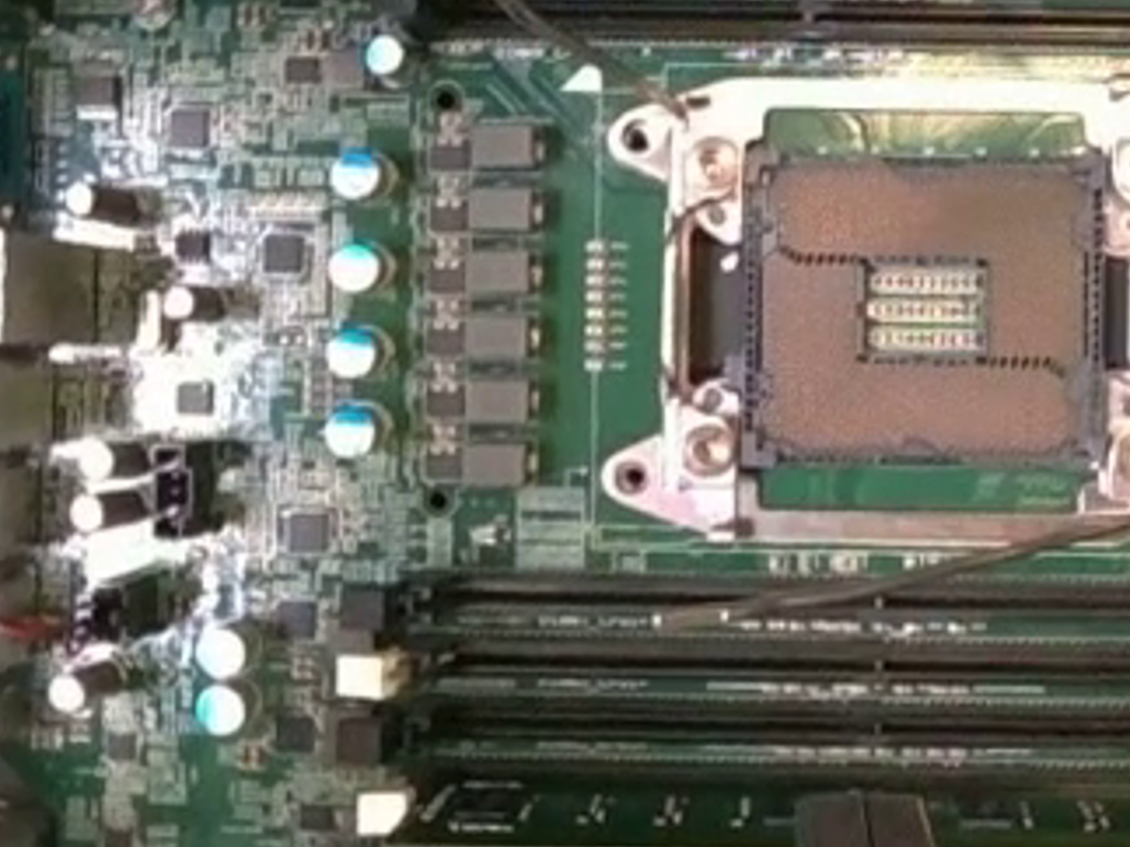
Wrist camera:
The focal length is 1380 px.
I'd like to know the width of the square metal CPU socket at pixel column 921, row 292. Use centimeters. 5.9cm
Let me know the depth of the square metal CPU socket at pixel column 921, row 292. Use centimeters. 22.9cm
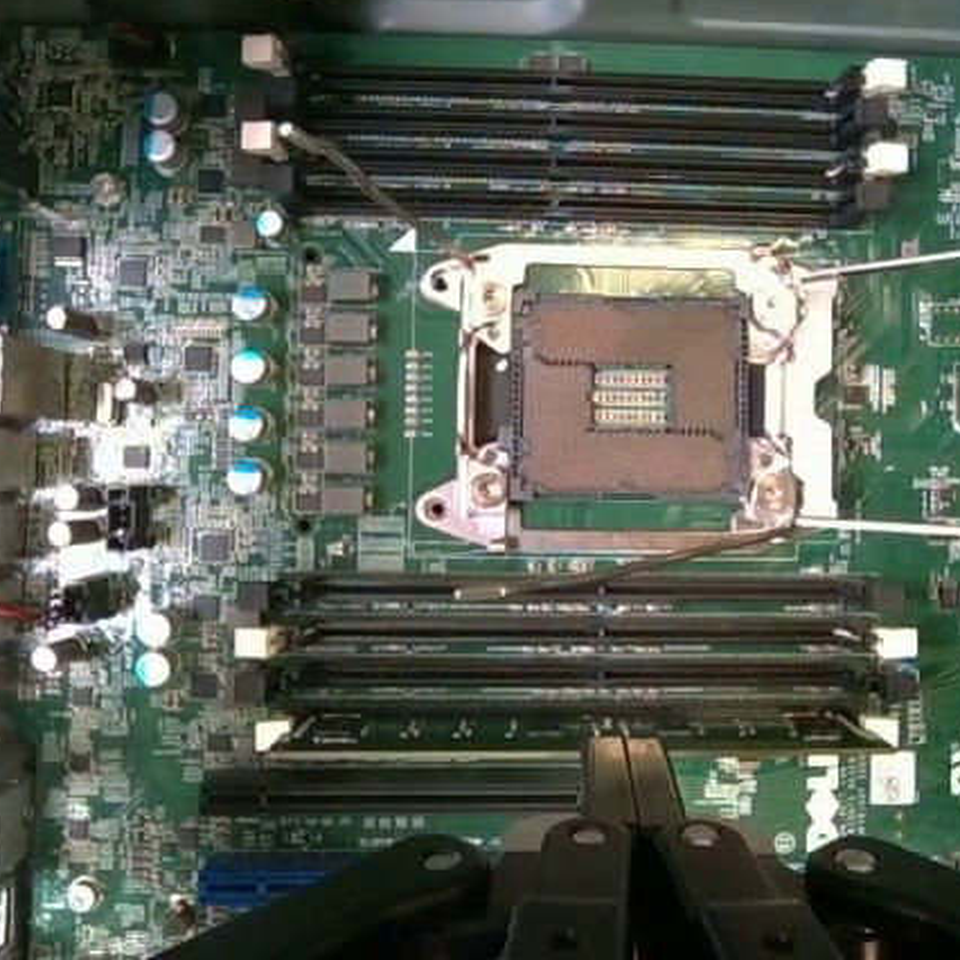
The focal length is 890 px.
Let me know the depth of the square metal CPU socket. Use centimeters. 22.3cm
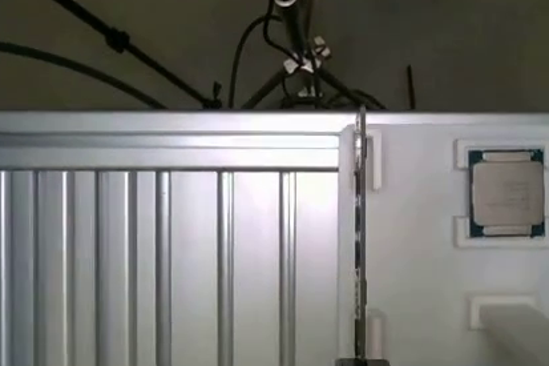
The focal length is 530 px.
Let me know the depth of the processor chip. Use centimeters. 30.9cm
